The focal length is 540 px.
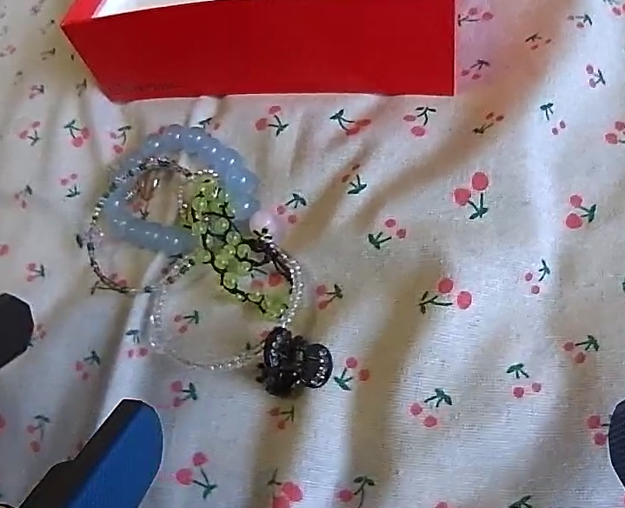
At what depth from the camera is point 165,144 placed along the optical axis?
0.794ft

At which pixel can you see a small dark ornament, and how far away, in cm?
(293, 360), 18.1 cm

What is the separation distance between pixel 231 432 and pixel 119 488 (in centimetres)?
9.7

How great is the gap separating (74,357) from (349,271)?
0.406ft

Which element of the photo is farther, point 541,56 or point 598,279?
point 541,56

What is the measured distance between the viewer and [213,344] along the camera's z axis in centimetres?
20.2

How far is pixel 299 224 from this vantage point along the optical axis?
21.0 cm

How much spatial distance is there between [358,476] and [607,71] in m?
0.199

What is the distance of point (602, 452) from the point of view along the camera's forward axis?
5.73 inches

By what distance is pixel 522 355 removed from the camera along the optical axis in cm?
16.9

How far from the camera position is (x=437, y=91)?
8.57 inches

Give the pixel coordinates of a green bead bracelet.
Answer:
(232, 260)

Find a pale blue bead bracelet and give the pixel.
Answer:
[229,165]

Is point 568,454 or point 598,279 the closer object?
point 568,454

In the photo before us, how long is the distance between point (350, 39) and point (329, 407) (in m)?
0.139

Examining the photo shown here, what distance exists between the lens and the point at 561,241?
18.4 cm

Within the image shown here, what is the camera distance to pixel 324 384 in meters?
0.182

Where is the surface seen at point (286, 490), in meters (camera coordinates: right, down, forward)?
(-0.011, 0.079, 0.168)

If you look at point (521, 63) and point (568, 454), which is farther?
point (521, 63)

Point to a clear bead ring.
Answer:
[193, 334]

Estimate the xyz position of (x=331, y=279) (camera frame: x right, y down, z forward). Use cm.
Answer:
(0.7, 0.9, 19.7)
